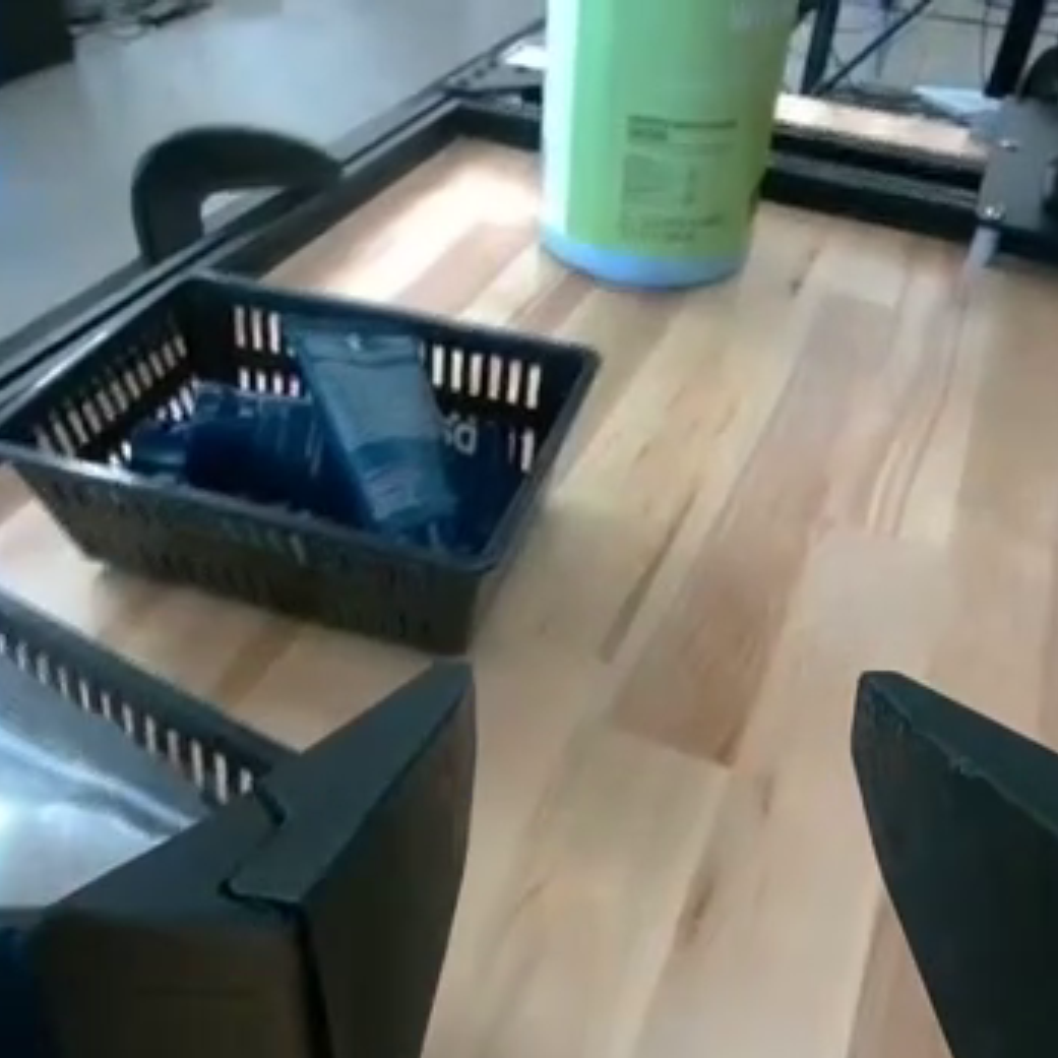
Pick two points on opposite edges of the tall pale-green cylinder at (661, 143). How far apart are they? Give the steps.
Physical span ≈ 10.0 cm
Edge pixels: (544, 143), (766, 143)
Span in the image = 766 - 544 = 222 px
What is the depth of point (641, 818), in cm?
25.8
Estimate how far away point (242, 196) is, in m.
0.484
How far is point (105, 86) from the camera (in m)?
3.041
